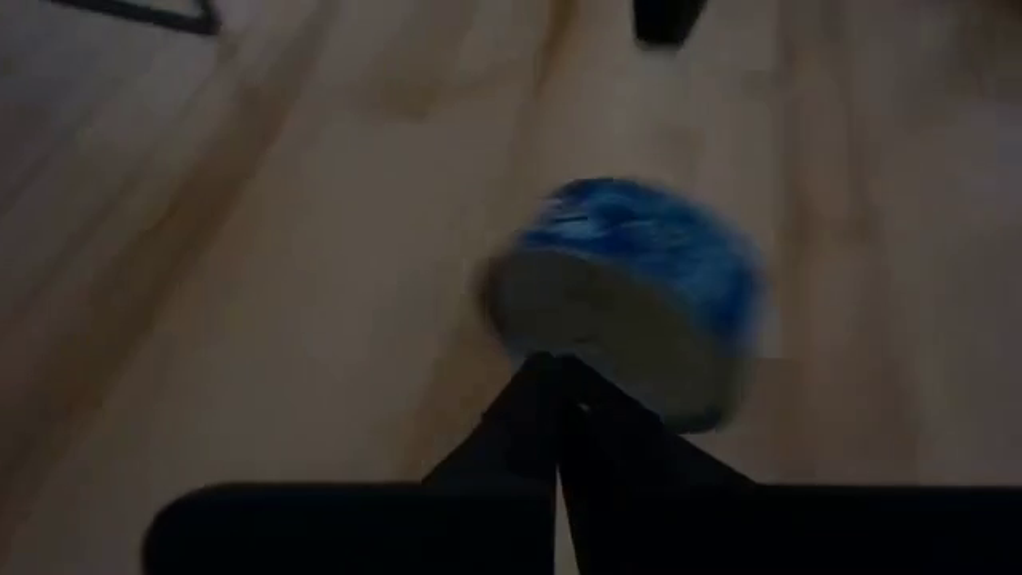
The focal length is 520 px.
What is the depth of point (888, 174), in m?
0.26
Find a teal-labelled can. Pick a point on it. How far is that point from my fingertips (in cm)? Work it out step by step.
Where the fingertips would meet: pixel (562, 382), depth ≈ 11.0 cm
Teal-labelled can: pixel (623, 281), depth ≈ 12.5 cm
Ahead = object depth - fingertip depth = 12.5 - 11.0 = 1.5 cm
Right of the fingertips ≈ 1.6 cm
Down from the fingertips ≈ -2.1 cm
Distance = √(ahead² + right² + down²) = √(1.5² + 1.6² + (-2.1)²) = 3.0 cm
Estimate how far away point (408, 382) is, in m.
0.19
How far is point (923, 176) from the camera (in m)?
0.26
